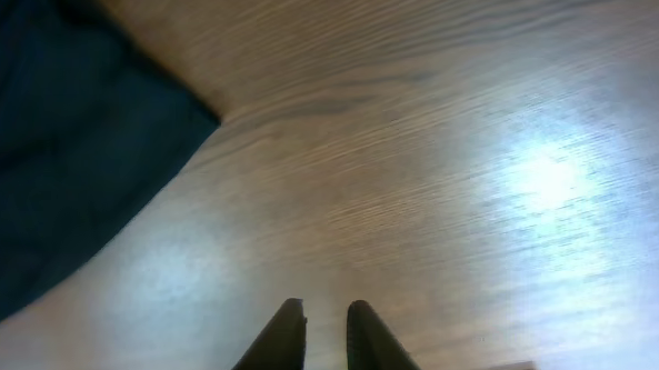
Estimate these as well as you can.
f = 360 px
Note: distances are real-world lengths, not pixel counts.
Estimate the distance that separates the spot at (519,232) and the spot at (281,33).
Measured in 3D, the distance from the spot at (519,232) to the spot at (281,33) is 213 mm.

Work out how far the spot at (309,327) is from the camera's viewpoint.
Looking through the camera, the spot at (309,327) is about 336 mm away.

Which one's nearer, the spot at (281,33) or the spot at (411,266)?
Comparing the spot at (281,33) and the spot at (411,266), the smaller distance from the camera belongs to the spot at (281,33).

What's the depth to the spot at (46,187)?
The camera is separated from the spot at (46,187) by 267 mm.

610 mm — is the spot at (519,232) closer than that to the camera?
yes

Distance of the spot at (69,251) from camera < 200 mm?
no

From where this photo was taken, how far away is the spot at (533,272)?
The spot at (533,272) has a depth from the camera of 283 mm.

